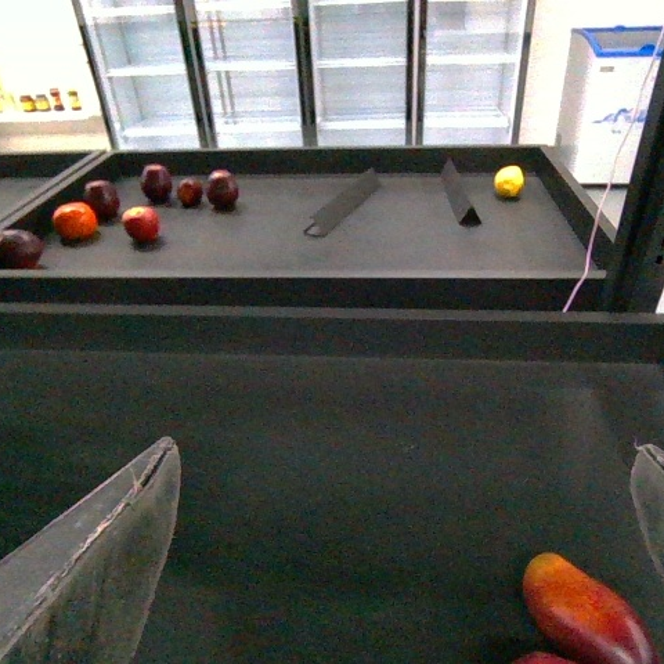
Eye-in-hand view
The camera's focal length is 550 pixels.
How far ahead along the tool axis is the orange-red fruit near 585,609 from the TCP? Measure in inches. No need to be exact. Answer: It's 8 in.
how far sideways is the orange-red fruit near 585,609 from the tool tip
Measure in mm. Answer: Approximately 177 mm right.
